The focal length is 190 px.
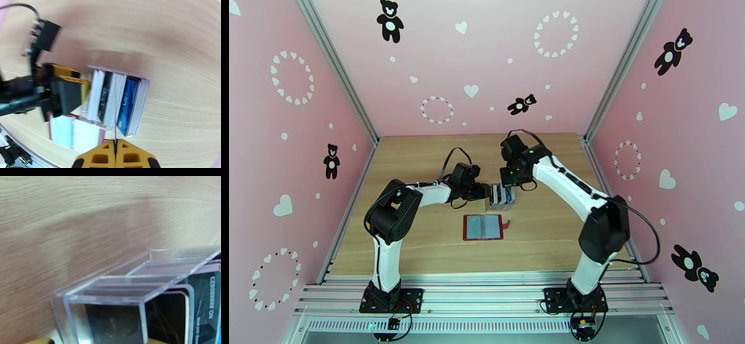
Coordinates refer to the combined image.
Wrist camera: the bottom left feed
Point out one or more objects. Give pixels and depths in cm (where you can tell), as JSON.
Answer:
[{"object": "dark card", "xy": [206, 311], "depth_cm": 9.7}, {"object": "clear rack", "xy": [109, 293]}]

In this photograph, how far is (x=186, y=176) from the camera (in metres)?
0.226

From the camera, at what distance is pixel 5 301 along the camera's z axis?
77 millimetres

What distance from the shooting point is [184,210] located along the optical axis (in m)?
0.212

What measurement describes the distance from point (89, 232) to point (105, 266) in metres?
0.024

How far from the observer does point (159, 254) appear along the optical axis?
0.168 m

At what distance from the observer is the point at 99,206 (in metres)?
0.117

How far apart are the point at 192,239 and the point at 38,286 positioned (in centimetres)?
20.5

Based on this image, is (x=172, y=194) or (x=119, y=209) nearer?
(x=119, y=209)

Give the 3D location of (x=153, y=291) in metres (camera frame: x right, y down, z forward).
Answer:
(0.019, 0.014, 0.082)

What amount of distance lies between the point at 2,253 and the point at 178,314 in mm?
86

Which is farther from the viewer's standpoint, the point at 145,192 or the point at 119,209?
the point at 145,192

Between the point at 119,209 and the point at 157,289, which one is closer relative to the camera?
the point at 157,289

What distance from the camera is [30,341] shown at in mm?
86

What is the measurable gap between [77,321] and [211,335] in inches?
3.35

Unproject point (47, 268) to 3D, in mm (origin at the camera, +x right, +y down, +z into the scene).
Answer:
(-32, 4, 93)

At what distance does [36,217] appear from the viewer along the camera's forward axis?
0.088 m

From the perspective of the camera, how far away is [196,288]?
96 mm
